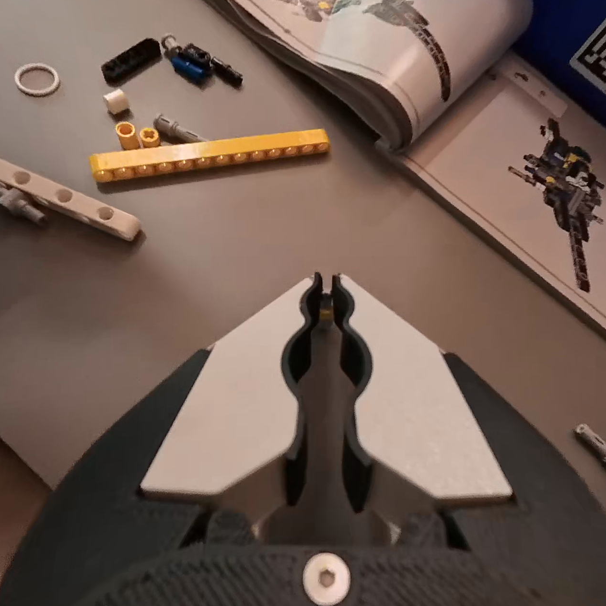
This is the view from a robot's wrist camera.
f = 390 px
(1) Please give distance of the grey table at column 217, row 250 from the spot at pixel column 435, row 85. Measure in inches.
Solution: 5.0 inches
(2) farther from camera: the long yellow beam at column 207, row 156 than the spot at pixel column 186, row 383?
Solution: Yes
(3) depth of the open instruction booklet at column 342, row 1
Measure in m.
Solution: 0.210 meters
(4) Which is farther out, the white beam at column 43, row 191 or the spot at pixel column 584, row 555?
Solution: The white beam at column 43, row 191
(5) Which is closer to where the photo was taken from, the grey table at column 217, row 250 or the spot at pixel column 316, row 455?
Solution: The spot at pixel column 316, row 455
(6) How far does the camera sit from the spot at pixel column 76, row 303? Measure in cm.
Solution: 14.8 centimeters
